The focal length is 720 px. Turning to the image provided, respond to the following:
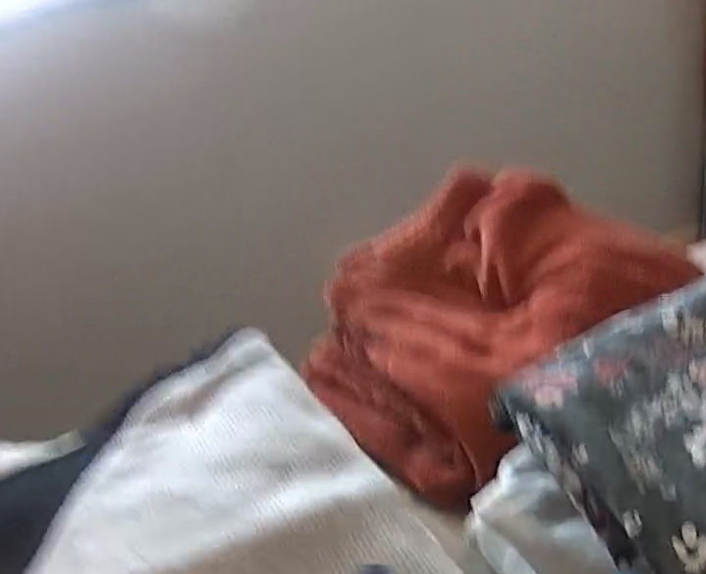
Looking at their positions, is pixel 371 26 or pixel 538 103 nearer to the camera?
pixel 371 26

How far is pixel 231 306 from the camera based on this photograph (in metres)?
1.430

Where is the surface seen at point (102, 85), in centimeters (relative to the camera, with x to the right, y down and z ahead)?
(-44.1, -35.5, 119.4)

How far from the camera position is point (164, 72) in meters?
1.237

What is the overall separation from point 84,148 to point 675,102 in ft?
4.674

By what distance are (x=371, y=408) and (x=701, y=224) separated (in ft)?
5.692

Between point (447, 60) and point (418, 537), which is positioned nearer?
point (418, 537)

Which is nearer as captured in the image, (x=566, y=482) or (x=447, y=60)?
(x=566, y=482)

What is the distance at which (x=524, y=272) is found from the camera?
1.628ft

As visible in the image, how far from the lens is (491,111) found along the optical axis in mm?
1552

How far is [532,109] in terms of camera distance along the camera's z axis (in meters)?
1.594

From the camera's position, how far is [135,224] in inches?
50.96

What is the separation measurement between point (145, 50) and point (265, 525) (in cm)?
112.4

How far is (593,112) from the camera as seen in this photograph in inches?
65.60

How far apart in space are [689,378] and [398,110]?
1194 mm

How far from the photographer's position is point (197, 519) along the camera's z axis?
271 millimetres

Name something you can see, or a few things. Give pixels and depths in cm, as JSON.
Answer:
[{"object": "grey garment", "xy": [244, 493], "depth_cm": 28.3}, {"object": "rust-red blanket", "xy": [480, 326], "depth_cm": 46.8}]

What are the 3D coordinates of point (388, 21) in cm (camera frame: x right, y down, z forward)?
(5.1, -52.5, 138.9)
